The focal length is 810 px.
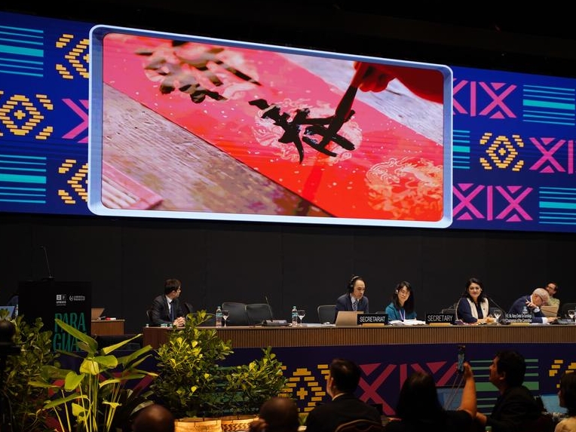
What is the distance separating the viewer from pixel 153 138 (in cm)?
851

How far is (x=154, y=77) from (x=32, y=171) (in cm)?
160

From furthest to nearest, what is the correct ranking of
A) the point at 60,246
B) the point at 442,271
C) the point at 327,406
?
the point at 442,271 > the point at 60,246 > the point at 327,406

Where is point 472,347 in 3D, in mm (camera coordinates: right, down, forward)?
(1454, 1035, 6378)

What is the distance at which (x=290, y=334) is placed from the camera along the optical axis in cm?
641

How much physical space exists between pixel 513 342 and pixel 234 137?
375 cm

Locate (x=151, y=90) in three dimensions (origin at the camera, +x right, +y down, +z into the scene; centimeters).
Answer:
(-144, -132, 853)

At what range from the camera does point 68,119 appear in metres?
8.21

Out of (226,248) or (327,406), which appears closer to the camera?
(327,406)

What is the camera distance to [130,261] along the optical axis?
28.9ft

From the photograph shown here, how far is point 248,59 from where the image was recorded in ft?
29.4

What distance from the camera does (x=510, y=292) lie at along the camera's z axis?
10446 millimetres

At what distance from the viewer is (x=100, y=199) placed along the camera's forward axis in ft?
27.3

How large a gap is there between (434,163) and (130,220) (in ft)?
12.0

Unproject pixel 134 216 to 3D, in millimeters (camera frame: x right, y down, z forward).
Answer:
(-1591, 8, 8436)

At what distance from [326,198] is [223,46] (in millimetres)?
2045

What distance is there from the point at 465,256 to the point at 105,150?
468cm

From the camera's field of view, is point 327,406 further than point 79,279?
No

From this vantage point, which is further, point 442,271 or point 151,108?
point 442,271

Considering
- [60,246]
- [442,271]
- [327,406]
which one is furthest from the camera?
[442,271]

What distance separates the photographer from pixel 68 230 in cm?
849

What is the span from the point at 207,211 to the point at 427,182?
2.71 metres

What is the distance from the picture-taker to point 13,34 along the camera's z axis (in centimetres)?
807
